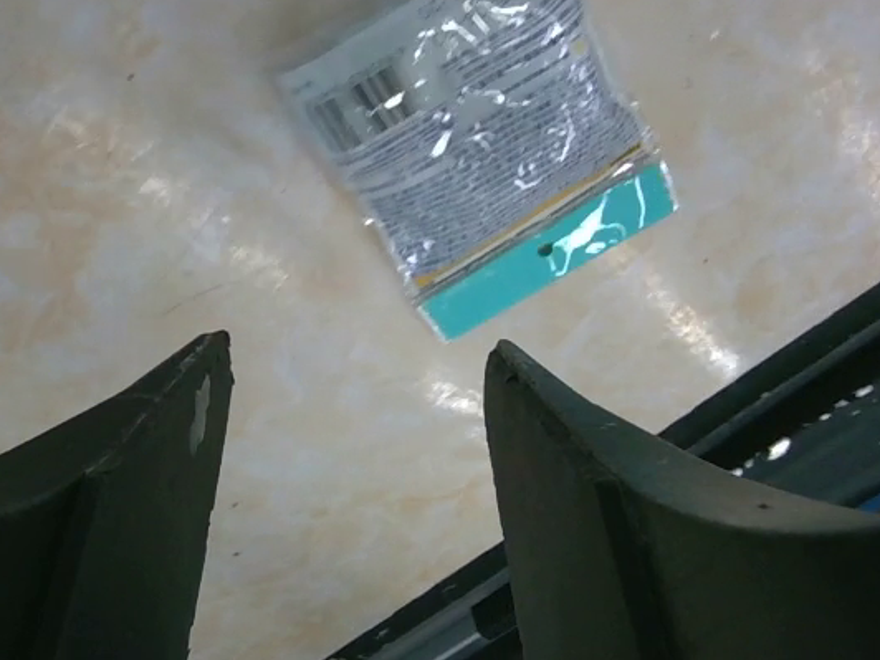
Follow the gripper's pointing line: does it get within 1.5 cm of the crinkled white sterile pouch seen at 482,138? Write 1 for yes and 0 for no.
0

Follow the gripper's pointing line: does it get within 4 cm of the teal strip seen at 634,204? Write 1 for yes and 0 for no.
0

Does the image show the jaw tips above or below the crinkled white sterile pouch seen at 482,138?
below

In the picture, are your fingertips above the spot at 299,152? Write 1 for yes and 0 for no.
0

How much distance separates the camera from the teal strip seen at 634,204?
approximately 20.1 cm

